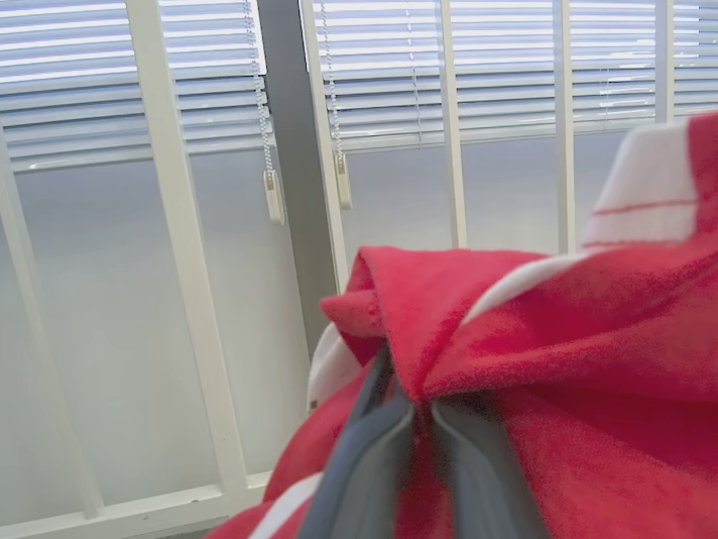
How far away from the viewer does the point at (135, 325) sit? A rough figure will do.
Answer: Approximately 88 centimetres.
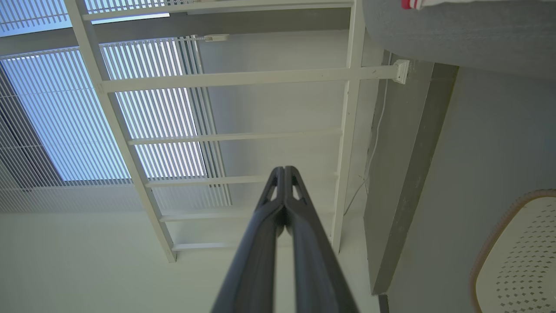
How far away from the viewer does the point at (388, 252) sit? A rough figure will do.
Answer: Approximately 89 centimetres.
